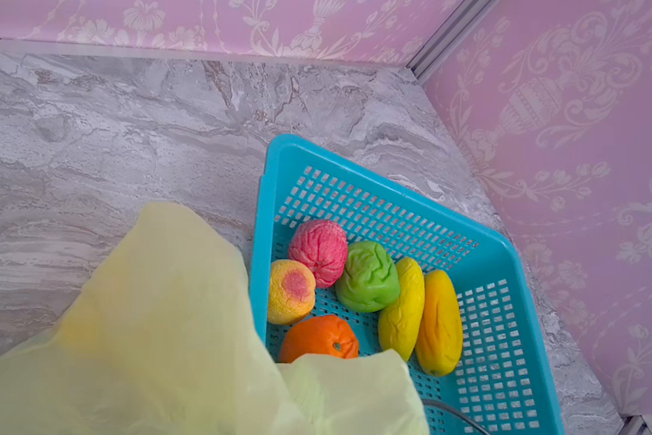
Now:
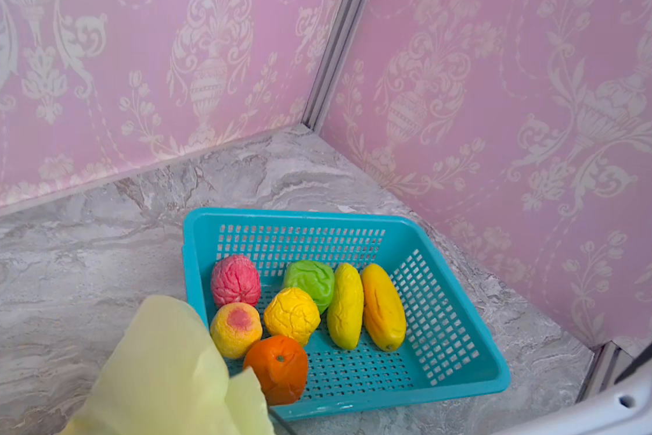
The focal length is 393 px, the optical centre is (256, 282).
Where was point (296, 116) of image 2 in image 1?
[405, 56]
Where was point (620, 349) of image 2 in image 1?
[646, 426]
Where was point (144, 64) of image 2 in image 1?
out of view
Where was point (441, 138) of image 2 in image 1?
[561, 146]
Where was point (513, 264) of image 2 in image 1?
[575, 307]
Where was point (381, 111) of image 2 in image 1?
[505, 89]
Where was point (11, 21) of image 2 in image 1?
out of view
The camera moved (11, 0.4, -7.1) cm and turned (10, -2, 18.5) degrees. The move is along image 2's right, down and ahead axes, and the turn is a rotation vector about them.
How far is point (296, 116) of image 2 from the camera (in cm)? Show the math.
Same point in image 1: (405, 56)
Lens distortion: small, but non-square pixels can throw off triangulation
Depth ≈ 93.4 cm
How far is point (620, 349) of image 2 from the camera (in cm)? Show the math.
Same point in image 1: (646, 426)
Lens distortion: small, but non-square pixels can throw off triangulation
Depth ≈ 68.5 cm
